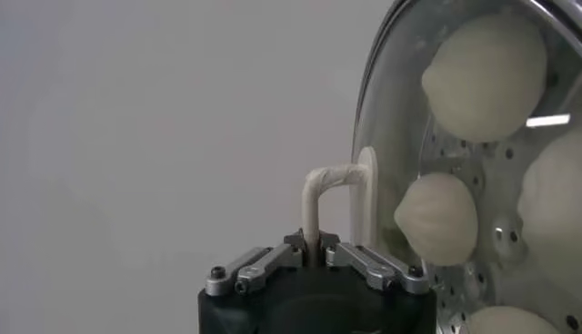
In this image, the depth of pixel x=45, y=133 is roughly 0.537 m.
The estimated distance from pixel x=325, y=73 to pixel x=56, y=251 is 0.585 m.
The 3D distance between pixel x=45, y=133 and pixel x=269, y=62 comes to 0.428 m.
The distance between the lens and pixel x=269, y=62 is 0.564 m.
